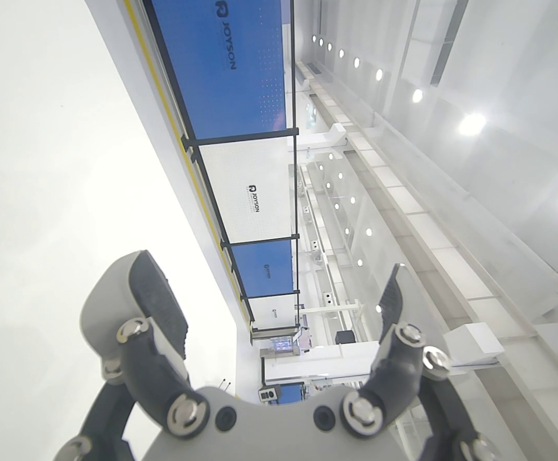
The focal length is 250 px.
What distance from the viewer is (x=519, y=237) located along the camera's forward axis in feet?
9.065

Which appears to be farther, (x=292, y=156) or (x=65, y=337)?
(x=292, y=156)

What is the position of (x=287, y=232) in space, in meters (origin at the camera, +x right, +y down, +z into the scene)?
(0.103, 0.033, 2.890)

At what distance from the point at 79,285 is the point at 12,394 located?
0.108m

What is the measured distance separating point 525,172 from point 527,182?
11.1 centimetres

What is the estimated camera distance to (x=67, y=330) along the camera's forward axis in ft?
0.702

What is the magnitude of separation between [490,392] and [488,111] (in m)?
3.517

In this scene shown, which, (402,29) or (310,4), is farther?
(310,4)

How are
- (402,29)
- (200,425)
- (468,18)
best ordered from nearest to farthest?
1. (200,425)
2. (468,18)
3. (402,29)

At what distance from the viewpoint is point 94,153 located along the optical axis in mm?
295

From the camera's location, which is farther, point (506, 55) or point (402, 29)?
point (402, 29)

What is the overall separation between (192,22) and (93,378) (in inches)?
91.46

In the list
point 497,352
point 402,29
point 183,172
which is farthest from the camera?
point 402,29

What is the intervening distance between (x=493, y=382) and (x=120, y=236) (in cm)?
418.4

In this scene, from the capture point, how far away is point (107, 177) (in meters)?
0.314

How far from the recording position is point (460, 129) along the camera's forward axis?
3.451 metres

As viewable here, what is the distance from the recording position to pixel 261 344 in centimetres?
418.4

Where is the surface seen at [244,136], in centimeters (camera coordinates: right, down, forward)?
(-31.7, -86.1, 225.6)

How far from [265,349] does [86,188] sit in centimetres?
448.9

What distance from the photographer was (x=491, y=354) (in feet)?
8.071

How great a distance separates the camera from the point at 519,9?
2.508 metres

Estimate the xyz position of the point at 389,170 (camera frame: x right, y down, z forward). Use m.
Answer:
(2.299, -1.228, 5.058)

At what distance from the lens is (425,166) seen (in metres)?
4.158
